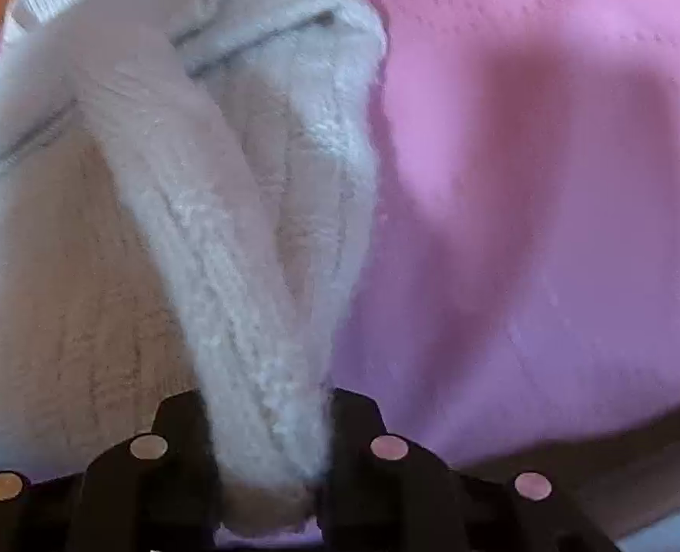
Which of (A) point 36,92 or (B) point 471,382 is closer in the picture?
(B) point 471,382

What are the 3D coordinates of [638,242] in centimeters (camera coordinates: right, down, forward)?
(9.1, -0.8, 12.2)

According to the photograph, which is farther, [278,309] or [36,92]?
[36,92]

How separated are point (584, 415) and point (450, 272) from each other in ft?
0.197

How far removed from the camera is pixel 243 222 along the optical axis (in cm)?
10.5

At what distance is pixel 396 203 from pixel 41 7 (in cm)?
34.8

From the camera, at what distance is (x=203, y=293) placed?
9.6 centimetres

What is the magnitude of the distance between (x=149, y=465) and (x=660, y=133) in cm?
16.7

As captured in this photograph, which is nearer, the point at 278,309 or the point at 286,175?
the point at 278,309

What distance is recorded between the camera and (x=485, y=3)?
15.8 cm

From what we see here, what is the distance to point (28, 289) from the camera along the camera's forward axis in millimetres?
176

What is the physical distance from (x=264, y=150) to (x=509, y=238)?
80 millimetres

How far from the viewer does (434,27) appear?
164 millimetres

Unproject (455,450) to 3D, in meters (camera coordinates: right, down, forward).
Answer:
(0.036, 0.052, 0.132)

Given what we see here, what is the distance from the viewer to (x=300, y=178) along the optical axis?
13.3 centimetres

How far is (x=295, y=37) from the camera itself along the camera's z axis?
15.7 cm

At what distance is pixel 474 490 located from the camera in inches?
3.06

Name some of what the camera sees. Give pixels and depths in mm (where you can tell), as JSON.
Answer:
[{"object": "pink cover", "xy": [608, 112], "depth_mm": 133}, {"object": "jacket", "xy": [78, 266]}]
